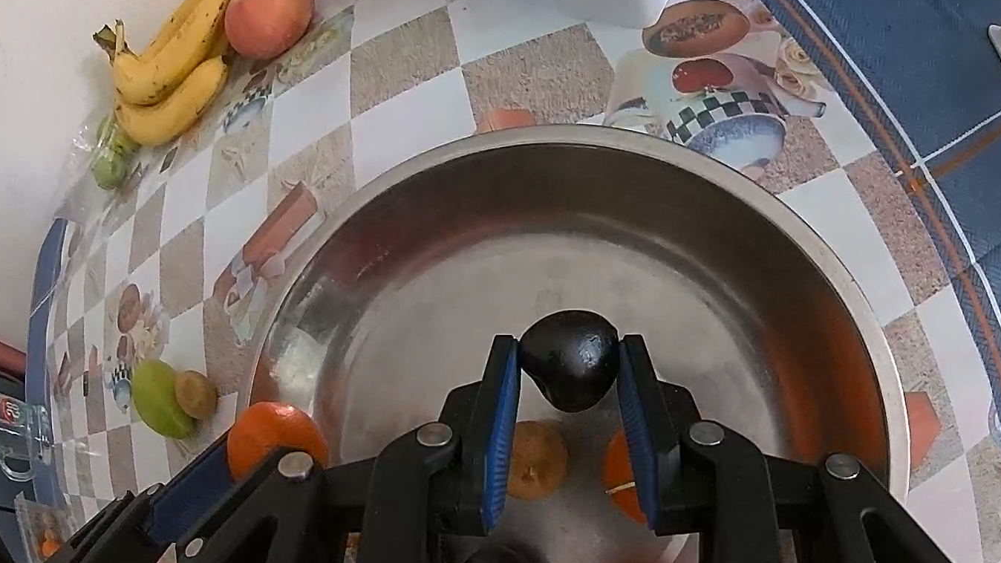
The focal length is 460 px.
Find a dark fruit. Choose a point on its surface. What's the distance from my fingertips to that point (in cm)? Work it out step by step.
Where the fingertips would meet: pixel (566, 358), depth ≈ 12.9 cm
Dark fruit: pixel (571, 350), depth ≈ 10.9 cm
Ahead = object depth - fingertip depth = 10.9 - 12.9 = -2.0 cm
Right of the fingertips ≈ 0.1 cm
Down from the fingertips ≈ -0.8 cm
Distance = √(ahead² + right² + down²) = √((-2.0)² + 0.1² + (-0.8)²) = 2.2 cm
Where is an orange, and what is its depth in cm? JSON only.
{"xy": [266, 427], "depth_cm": 11.1}
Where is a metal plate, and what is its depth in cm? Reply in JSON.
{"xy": [492, 232], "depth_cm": 17.1}
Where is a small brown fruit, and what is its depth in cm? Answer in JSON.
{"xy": [538, 467], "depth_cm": 12.2}
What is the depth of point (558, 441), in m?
0.130
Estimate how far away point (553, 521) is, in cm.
13.4
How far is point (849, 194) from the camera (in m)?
0.149
